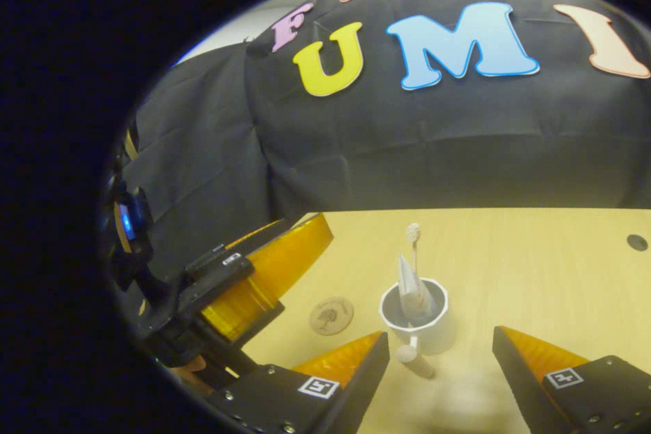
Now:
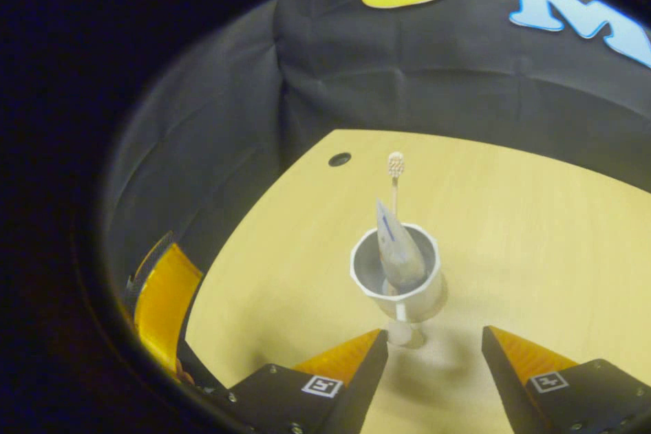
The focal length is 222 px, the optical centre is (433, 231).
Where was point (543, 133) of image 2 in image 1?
[456, 186]
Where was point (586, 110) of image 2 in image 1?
[482, 153]
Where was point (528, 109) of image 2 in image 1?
[437, 170]
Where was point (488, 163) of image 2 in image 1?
[403, 223]
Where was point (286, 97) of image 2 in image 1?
[273, 181]
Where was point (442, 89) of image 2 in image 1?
[374, 169]
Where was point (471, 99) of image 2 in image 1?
[395, 173]
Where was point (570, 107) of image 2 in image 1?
[468, 156]
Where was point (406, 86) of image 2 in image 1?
[350, 171]
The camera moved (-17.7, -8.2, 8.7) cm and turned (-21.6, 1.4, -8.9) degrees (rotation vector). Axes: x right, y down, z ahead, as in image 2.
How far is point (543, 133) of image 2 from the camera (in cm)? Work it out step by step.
In image 1: (456, 186)
Lens distortion: too large to triangulate
Depth ≈ 43.7 cm
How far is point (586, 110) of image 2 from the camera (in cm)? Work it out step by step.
In image 1: (482, 153)
Lens distortion: too large to triangulate
Depth ≈ 33.1 cm
